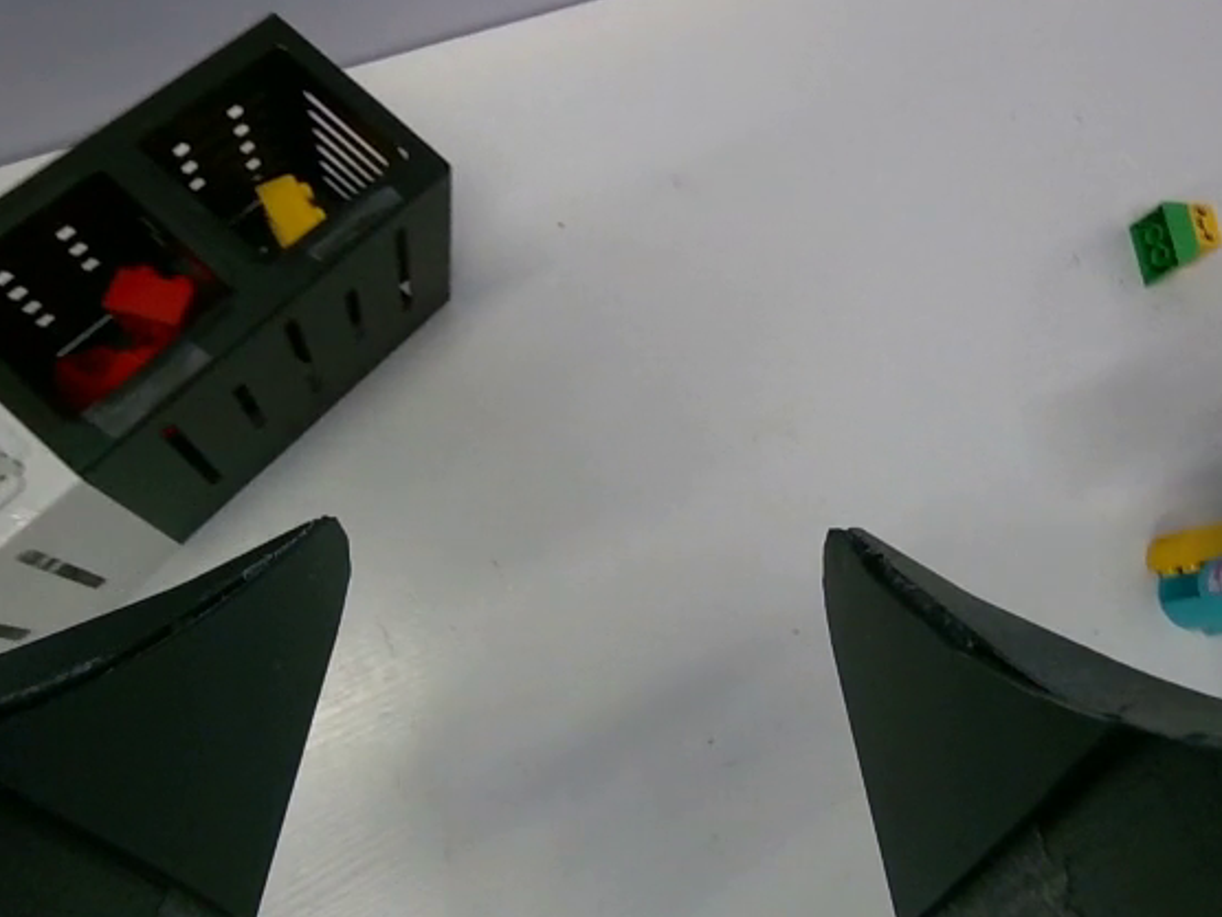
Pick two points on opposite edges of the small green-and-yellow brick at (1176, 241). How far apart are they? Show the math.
Actual span ≈ 4.3 cm
Opposite edges: (1158, 207), (1188, 263)
Span in the image = √((1188 - 1158)² + (263 - 207)²) = 64 px
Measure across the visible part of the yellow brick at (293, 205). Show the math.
Actual span ≈ 2.6 cm
Opposite edges: (266, 220), (313, 196)
Span in the image = √((313 - 266)² + (220 - 196)²) = 53 px
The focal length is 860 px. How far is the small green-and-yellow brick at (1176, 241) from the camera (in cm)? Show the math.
Depth = focal length · actual span / span in the image = 860 · 4.3 / 64 = 57.8 cm
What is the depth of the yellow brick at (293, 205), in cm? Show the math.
Depth = focal length · actual span / span in the image = 860 · 2.6 / 53 = 42.2 cm
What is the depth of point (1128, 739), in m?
0.063
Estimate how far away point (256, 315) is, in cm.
32.9
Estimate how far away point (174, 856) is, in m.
0.094
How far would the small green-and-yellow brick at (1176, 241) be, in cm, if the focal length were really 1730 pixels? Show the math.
Depth = focal length · actual span / span in the image = 1730 · 4.3 / 64 = 116.2 cm
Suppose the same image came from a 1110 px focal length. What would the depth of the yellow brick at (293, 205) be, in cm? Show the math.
Depth = focal length · actual span / span in the image = 1110 · 2.6 / 53 = 54.5 cm
